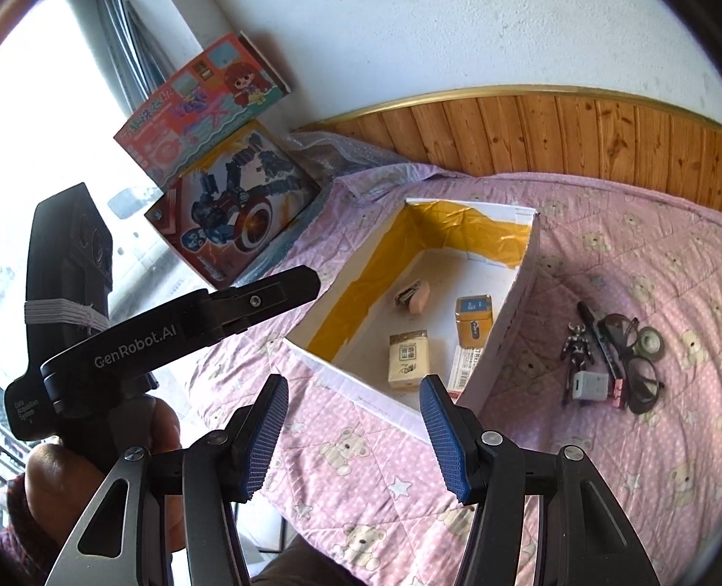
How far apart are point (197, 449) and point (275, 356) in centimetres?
46.5

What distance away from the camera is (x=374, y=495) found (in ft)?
0.931

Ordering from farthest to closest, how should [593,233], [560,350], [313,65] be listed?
[313,65] > [593,233] > [560,350]

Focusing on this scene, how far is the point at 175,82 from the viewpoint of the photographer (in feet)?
1.856

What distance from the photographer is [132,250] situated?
3573 mm

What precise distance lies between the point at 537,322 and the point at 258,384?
0.461 m

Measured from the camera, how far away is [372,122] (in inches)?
28.79

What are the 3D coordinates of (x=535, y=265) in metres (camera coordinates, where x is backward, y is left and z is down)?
(-0.346, -0.235, -0.039)

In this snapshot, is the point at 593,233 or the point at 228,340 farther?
the point at 228,340

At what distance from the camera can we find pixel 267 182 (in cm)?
79.4

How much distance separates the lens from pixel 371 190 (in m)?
0.767

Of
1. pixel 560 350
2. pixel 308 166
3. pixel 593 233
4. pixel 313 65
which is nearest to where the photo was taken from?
pixel 560 350

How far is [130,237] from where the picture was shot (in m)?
3.539

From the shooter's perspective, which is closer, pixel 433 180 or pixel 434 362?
pixel 434 362

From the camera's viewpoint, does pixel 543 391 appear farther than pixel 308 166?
No

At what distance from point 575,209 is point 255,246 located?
2.651ft

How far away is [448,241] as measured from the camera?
0.486 metres

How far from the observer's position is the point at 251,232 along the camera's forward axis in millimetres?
784

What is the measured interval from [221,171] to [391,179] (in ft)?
1.574

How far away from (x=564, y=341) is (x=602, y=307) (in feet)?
0.295

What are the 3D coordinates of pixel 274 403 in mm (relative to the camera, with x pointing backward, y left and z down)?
(-98, 31, 40)

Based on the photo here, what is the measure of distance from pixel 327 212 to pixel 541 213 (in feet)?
1.788

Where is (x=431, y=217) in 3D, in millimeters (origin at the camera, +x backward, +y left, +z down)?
(-469, -117, -126)
